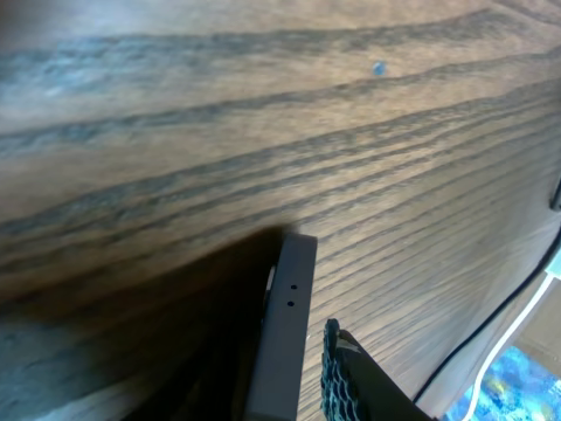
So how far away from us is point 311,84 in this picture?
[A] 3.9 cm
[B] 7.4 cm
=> [B] 7.4 cm
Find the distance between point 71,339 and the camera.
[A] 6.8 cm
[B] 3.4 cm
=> [A] 6.8 cm
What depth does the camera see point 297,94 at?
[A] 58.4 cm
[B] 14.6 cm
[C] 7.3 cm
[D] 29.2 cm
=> [C] 7.3 cm
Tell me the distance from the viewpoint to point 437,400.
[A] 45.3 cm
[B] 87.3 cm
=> [A] 45.3 cm
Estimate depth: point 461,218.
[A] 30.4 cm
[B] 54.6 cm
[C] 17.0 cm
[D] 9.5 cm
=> [C] 17.0 cm
